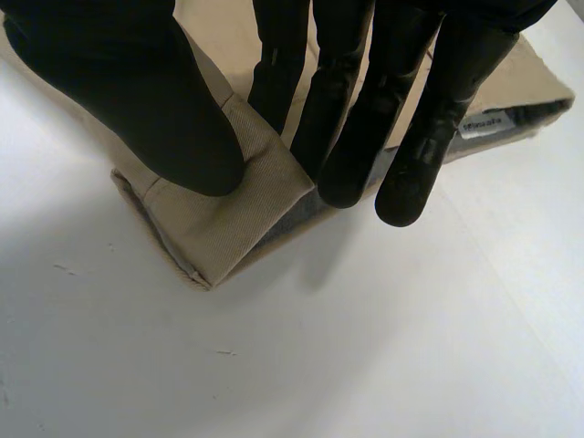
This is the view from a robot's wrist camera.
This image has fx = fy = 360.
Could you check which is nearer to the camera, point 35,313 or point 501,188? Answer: Point 35,313
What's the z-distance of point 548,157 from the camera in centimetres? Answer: Approx. 30 centimetres
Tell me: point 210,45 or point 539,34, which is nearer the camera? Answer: Point 210,45
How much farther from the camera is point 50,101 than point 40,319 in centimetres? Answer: Approx. 3 centimetres
